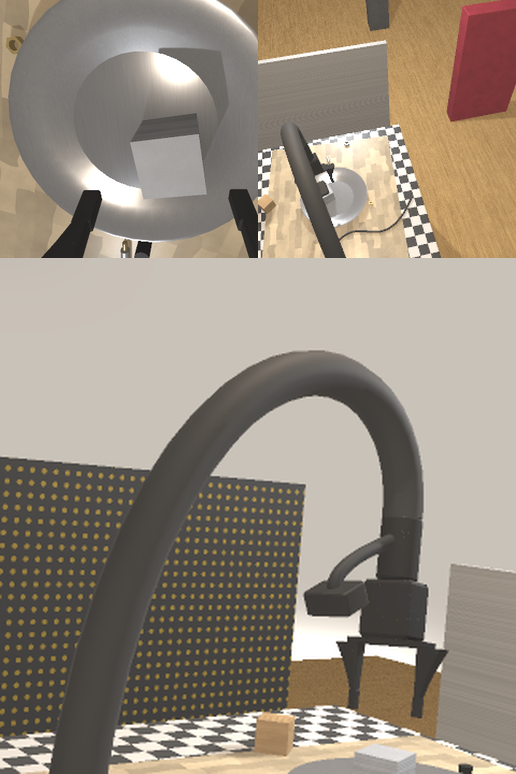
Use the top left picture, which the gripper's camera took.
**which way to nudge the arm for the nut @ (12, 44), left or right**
left

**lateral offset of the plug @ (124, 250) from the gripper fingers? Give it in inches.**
1.6 in to the left

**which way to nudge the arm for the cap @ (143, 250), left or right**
left

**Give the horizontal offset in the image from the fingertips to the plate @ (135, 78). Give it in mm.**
24 mm to the left

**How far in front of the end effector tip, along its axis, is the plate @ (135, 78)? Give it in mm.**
approx. 97 mm

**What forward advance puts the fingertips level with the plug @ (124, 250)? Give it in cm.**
approx. 6.4 cm

